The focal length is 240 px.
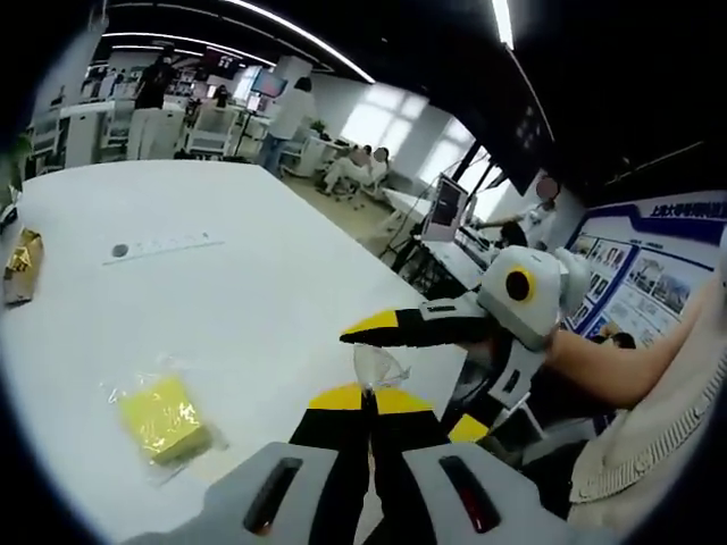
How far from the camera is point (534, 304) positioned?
0.142 meters

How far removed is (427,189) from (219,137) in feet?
11.801

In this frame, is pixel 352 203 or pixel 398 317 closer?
pixel 398 317

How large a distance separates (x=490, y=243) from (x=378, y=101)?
468.8cm

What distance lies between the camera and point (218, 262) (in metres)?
0.413

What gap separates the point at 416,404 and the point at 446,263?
2.392ft

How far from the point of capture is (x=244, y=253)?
18.77 inches

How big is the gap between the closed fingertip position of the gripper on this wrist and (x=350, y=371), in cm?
27.7

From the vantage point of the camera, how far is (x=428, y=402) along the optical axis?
39.3cm

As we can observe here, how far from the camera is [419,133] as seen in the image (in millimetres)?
4305

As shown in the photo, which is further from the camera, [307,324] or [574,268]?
[307,324]

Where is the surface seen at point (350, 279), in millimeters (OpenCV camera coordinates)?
(-46, 18, 609)

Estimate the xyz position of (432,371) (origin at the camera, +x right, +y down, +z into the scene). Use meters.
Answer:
(0.135, 0.210, 0.468)

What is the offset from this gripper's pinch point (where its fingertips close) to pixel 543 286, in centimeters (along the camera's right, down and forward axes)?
(12.4, -4.1, 1.1)

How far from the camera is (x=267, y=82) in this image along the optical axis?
7.847 ft

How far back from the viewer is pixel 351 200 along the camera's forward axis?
13.774 feet

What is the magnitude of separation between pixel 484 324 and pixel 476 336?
13 millimetres

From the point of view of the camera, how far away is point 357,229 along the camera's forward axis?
317.6 cm

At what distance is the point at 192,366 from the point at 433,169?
4919 mm

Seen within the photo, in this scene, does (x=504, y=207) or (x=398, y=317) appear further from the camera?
(x=504, y=207)

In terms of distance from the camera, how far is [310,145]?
3611mm

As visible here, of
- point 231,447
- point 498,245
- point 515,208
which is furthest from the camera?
point 515,208

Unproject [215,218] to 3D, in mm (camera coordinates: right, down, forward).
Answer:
(-394, -139, 517)

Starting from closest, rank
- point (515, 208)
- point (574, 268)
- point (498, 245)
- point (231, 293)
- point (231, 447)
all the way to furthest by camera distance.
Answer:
point (574, 268), point (231, 447), point (231, 293), point (498, 245), point (515, 208)

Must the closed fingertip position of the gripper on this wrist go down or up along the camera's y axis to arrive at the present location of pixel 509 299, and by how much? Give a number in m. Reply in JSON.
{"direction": "up", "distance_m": 0.030}

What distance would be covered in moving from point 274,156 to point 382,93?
328.6 centimetres

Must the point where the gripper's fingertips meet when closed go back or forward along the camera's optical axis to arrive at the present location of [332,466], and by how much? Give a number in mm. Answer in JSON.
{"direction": "back", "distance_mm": 79}
